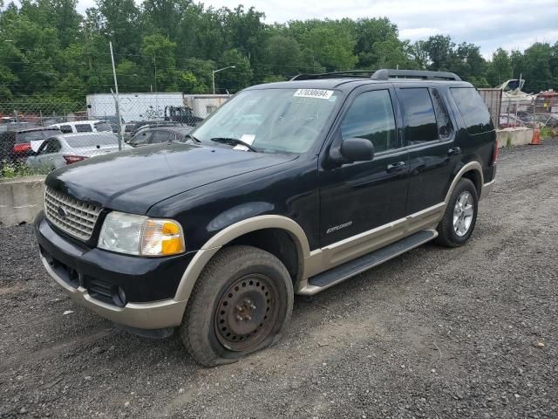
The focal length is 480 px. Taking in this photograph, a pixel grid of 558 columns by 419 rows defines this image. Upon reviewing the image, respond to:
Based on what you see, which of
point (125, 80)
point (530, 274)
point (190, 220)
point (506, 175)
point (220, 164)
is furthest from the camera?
point (125, 80)

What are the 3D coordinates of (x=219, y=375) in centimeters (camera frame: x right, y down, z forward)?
(-40, 111, 318)

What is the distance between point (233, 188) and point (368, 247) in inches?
64.1

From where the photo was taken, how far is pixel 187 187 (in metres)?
3.02

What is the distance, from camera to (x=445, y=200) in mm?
5164

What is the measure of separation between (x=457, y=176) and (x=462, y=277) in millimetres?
1136

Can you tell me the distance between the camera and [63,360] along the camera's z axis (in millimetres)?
3371

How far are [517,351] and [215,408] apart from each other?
2188 millimetres

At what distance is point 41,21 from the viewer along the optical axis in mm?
76562

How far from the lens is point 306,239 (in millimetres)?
3574

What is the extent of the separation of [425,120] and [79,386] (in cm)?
384

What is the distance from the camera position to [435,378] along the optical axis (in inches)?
124

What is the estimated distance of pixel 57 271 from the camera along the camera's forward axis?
3391 millimetres

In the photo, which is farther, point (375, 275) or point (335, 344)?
point (375, 275)

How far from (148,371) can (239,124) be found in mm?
2188

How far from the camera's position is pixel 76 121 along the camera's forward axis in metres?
19.8

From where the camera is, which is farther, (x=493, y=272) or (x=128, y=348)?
(x=493, y=272)

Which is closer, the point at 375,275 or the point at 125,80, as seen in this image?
the point at 375,275

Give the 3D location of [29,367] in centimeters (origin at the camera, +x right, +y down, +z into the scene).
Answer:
(-173, 109, 329)

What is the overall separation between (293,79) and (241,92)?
0.56 meters

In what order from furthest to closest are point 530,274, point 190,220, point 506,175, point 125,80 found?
point 125,80, point 506,175, point 530,274, point 190,220

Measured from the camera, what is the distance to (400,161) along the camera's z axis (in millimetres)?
4375

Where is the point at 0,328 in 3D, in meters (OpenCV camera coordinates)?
(-2.25, 0.96, 3.85)
